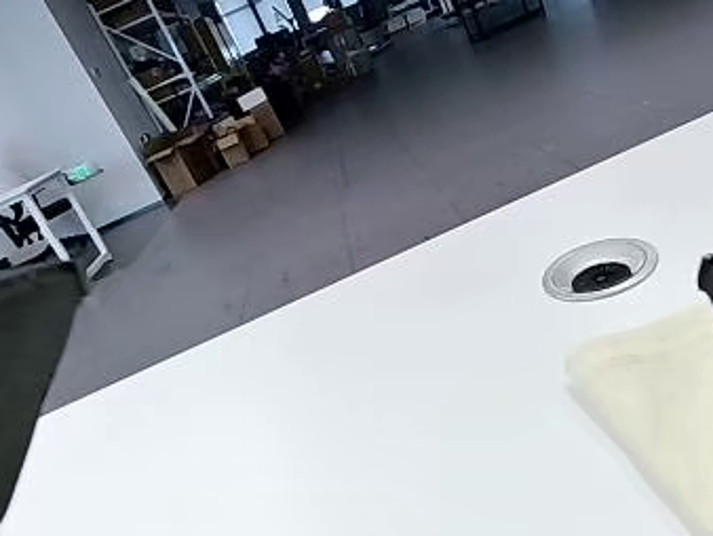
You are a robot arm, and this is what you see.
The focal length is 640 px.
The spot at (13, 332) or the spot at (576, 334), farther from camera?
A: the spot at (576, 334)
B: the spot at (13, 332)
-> A
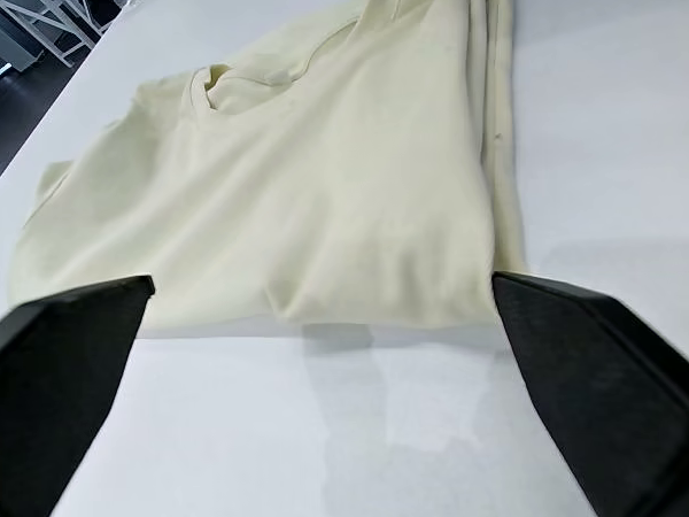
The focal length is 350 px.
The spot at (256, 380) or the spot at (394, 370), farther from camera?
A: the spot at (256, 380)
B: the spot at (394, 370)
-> A
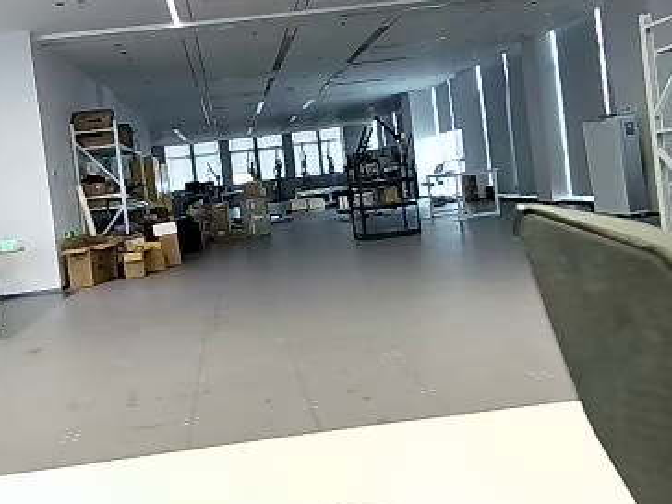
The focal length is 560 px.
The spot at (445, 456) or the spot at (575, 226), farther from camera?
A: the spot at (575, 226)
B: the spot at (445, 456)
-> B
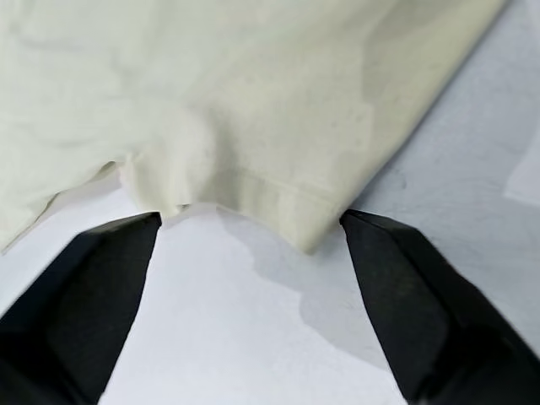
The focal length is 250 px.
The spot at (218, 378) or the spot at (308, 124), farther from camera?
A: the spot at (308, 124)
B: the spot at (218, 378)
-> B
